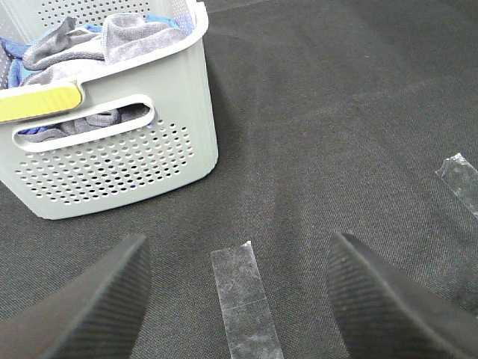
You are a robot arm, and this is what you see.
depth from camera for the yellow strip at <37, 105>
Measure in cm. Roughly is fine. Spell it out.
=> Twenty-nine centimetres
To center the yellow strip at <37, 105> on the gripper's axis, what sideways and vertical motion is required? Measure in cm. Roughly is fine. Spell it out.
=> Left by sixteen centimetres, then up by one centimetre
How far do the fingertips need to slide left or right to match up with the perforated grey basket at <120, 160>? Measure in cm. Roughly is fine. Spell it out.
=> Left by twelve centimetres
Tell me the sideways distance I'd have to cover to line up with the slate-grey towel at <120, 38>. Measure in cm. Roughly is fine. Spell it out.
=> Left by thirteen centimetres
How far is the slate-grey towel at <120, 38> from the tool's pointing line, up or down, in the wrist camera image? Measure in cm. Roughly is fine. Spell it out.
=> Up by five centimetres
